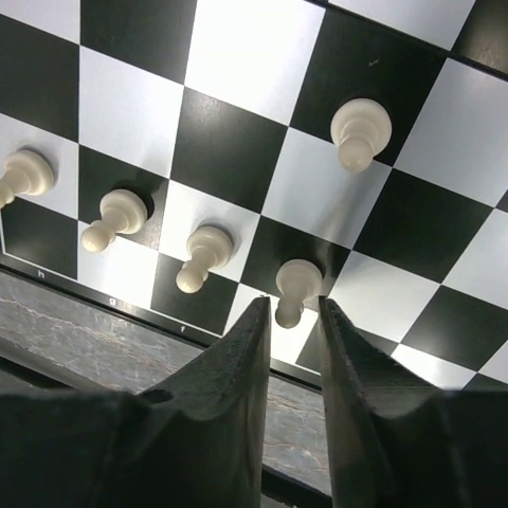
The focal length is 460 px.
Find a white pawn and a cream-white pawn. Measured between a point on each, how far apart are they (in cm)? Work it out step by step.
White pawn: at (29, 177), depth ~ 14.9 cm
Cream-white pawn: at (122, 206), depth ~ 14.9 cm
Offset across the image ~ 3.2 cm
Depth offset = 14.9 - 14.9 = 0.0 cm
Straight-line distance = sqrt(offset across the image**2 + depth offset**2) = sqrt(3.2**2 + 0.0**2) = 3.2 cm
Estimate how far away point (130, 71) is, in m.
0.128
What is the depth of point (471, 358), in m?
0.165
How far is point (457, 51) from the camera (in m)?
0.109
